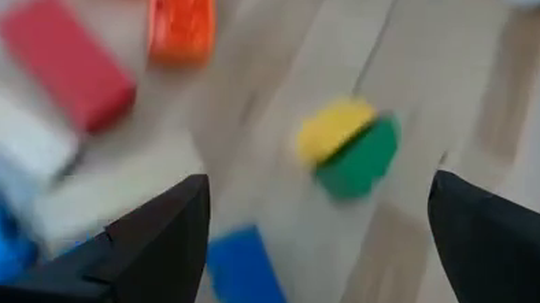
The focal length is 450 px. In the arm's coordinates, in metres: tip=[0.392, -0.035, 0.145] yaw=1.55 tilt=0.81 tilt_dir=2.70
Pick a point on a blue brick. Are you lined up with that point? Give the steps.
Blue brick: pixel (251, 288)
Where the gripper would land if lowered straight down: (196, 246)
Gap right in the picture ≈ 0.019 m
Gap up in the picture ≈ -0.021 m
Picture right, in the arm's axes = (cos(yaw), sin(yaw)) = (cos(1.55), sin(1.55)) = (0.021, 1.000)
Picture up, in the arm's axes = (-sin(yaw), cos(yaw)) = (-1.000, 0.021)
Move = gap right × picture right + gap up × picture up = 0.019 × (0.021, 1.000) + (-0.021) × (-1.000, 0.021) = (0.021, 0.019) m
Target = tip + move = (0.392, -0.035) + (0.021, 0.019) = (0.413, -0.016) m
Distance to move = √(0.021² + 0.019²) = 0.028 m
Lined up (within 0.02 m)? 0.028 ≥ 0.02, so no
